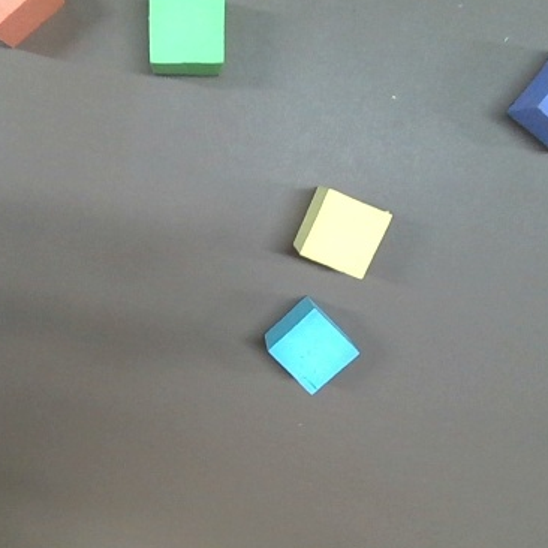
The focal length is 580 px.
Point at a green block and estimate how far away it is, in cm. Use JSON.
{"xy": [186, 20], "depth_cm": 45.4}
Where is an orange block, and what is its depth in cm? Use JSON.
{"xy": [9, 12], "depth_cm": 46.0}
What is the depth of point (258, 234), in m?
0.559
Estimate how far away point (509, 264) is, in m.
0.553
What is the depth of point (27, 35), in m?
0.515
